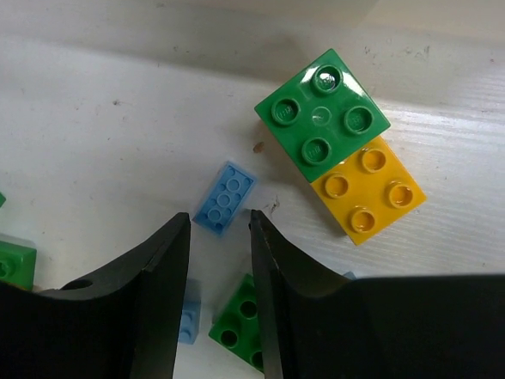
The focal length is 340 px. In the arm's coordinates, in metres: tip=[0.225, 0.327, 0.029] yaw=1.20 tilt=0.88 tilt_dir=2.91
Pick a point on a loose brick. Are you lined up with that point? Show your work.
Loose brick: at (224, 196)
Going straight down, the gripper lands at: (221, 218)
Gap right in the image ~ 0.002 m
Gap up in the image ~ 0.009 m
Image right, in the arm's axes = (cos(yaw), sin(yaw)) = (cos(1.20), sin(1.20)) = (0.362, 0.932)
Image up, in the arm's axes = (-sin(yaw), cos(yaw)) = (-0.932, 0.362)
Move = gap right * image right + gap up * image up = 0.002 * (0.362, 0.932) + 0.009 * (-0.932, 0.362) = (-0.008, 0.005) m
Goal = tip + move = (0.225, 0.327) + (-0.008, 0.005) = (0.217, 0.332) m
Length of the move = sqrt((-0.008)**2 + 0.005**2) = 0.009 m
Lined up (within 0.02 m)? 0.009 < 0.02, so yes
